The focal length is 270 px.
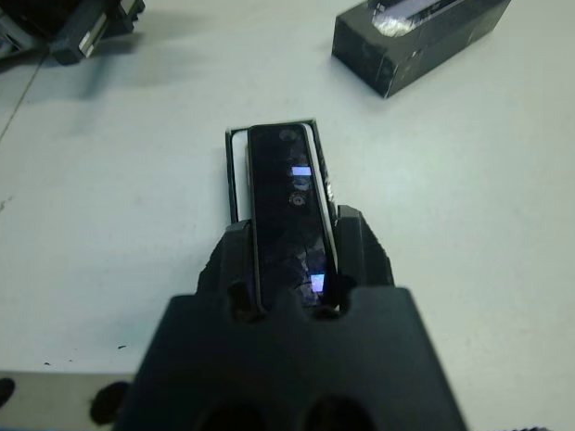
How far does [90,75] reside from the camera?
19.5 cm

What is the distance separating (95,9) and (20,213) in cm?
12.2

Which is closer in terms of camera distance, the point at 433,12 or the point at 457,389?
the point at 457,389

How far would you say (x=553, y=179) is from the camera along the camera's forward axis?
0.15 meters

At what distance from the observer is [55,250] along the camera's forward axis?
0.487ft

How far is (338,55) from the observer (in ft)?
0.62

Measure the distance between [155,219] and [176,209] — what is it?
0.01 metres

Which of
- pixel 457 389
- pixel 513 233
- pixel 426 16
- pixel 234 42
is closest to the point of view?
pixel 457 389

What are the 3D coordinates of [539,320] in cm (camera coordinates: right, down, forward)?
(12.2, 5.1, 12.5)

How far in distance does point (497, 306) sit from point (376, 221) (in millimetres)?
71

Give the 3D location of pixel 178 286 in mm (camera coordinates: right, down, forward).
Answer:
(-55, 36, 138)

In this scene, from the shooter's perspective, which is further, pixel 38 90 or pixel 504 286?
pixel 38 90

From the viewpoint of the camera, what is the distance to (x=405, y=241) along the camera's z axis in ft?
0.47

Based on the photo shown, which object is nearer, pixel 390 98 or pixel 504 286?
pixel 504 286

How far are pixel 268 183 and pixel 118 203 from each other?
93 mm

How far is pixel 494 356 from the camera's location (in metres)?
0.12

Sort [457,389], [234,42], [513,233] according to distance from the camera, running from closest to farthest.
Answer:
[457,389] < [513,233] < [234,42]

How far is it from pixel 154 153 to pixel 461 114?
19.0cm

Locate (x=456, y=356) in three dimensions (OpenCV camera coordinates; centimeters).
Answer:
(7.9, 6.5, 12.1)

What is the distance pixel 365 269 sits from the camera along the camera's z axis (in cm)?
7.9

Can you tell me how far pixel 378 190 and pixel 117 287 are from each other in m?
0.15

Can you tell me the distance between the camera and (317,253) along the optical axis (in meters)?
0.11

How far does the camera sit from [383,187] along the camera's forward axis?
6.12 inches
